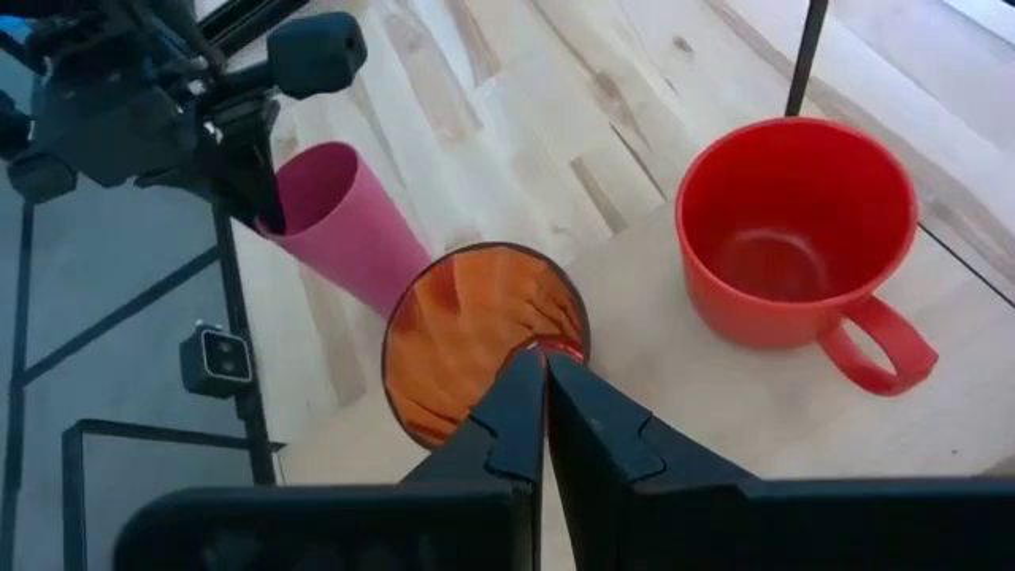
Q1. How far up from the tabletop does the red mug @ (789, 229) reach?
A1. about 13.8 centimeters

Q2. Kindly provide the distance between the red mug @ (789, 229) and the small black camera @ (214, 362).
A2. about 41.4 centimeters

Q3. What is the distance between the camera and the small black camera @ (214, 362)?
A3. about 40.7 centimeters

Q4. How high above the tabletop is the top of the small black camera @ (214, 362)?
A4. about 5.4 centimeters

